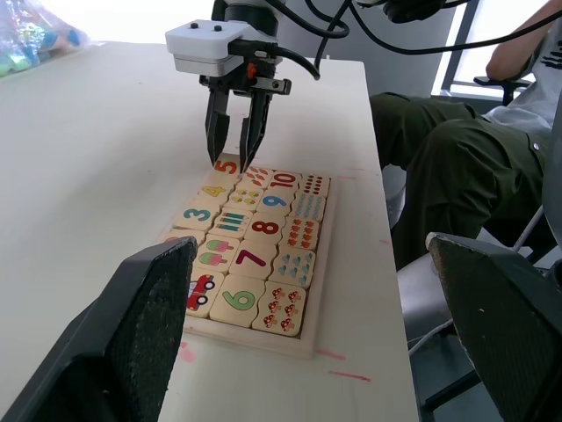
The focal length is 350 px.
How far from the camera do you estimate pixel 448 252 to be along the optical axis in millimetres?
93

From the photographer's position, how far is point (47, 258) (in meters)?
0.241

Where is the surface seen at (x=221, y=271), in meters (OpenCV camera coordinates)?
(-0.042, 0.042, 0.238)

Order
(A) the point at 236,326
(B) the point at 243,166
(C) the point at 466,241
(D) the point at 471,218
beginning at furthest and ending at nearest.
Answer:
(D) the point at 471,218, (B) the point at 243,166, (A) the point at 236,326, (C) the point at 466,241

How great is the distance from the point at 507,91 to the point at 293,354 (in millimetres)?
1182

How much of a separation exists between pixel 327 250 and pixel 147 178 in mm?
186

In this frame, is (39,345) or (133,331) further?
(39,345)

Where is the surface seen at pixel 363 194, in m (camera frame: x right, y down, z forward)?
(0.077, -0.014, 0.332)

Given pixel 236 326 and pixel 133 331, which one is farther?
pixel 236 326

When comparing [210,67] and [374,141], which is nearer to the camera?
[210,67]

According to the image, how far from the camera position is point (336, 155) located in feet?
1.297

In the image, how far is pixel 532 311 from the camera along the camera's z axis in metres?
0.062

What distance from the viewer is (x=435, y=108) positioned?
990 mm

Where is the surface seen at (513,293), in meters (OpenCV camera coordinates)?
(0.045, 0.016, 0.067)

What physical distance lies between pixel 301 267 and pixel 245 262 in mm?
40

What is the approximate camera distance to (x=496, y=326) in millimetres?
72

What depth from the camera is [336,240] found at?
0.277 meters

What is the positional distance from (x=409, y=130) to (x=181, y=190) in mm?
834

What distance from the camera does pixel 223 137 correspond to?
355 mm

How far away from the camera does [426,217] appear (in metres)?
0.777

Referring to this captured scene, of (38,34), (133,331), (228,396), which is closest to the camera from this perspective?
(133,331)

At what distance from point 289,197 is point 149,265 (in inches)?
9.73

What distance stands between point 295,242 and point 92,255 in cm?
14.7
